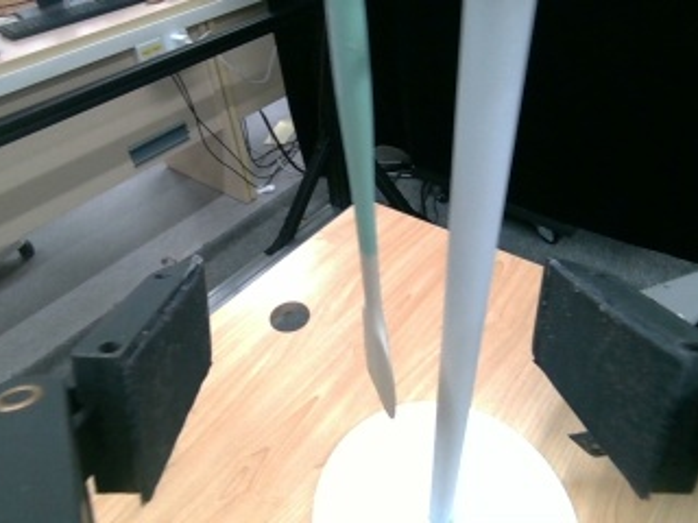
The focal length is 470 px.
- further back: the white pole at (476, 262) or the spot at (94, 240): the spot at (94, 240)
